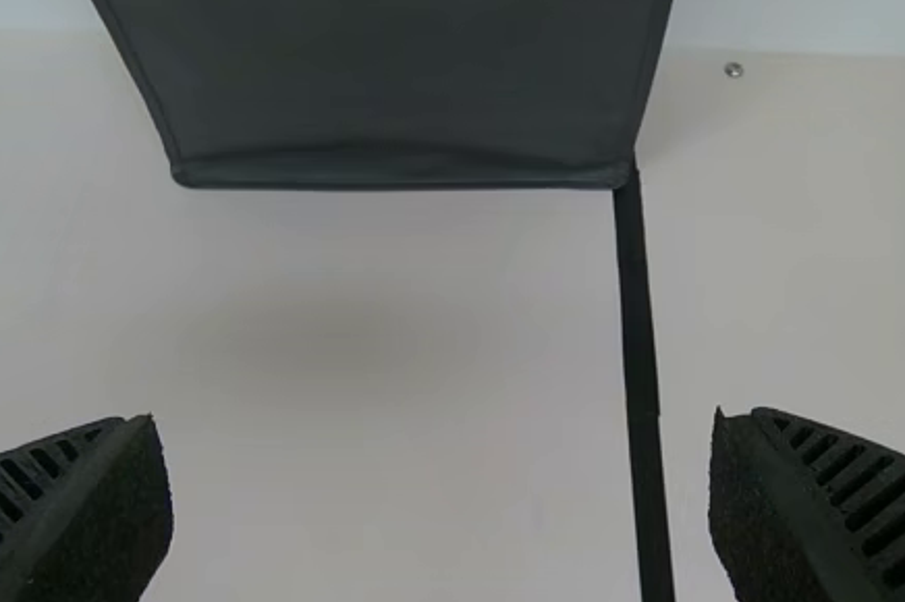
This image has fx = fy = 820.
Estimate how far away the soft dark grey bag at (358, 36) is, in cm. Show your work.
True span ≈ 28.9 cm
Edge pixels: (113, 36), (661, 36)
Span in the image = 661 − 113 = 548 px
Distance = focal length × true span ÷ span in the image = 820 × 28.9 ÷ 548 = 43.2 cm
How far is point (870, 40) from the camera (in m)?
0.591
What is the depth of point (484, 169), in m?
0.519
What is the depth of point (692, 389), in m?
0.481
